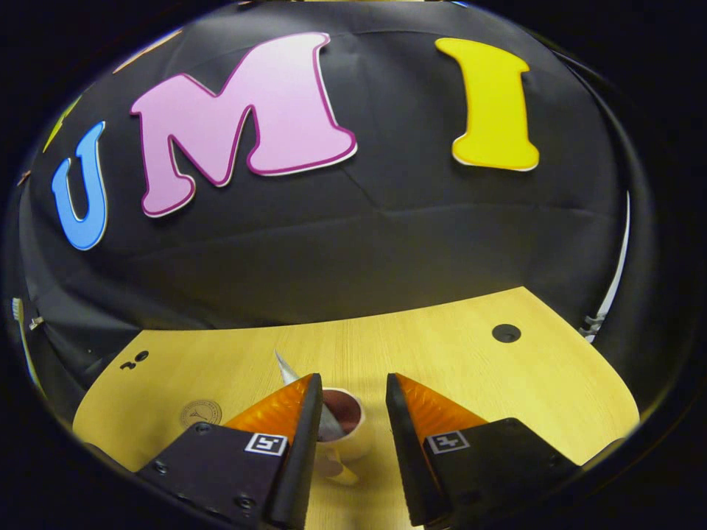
### If I'm looking through this camera, how far away is point (475, 123)? Round it.
0.27 m.

### Depth to point (177, 224), please. Round it.
0.32 m.

### how far behind point (422, 415), depth-wise, is point (273, 129)? Round it.
0.18 m.

### Find the depth of point (231, 409). Round it.
0.28 m.

### Depth of point (327, 212) from the viewer? Round it.
0.35 m.

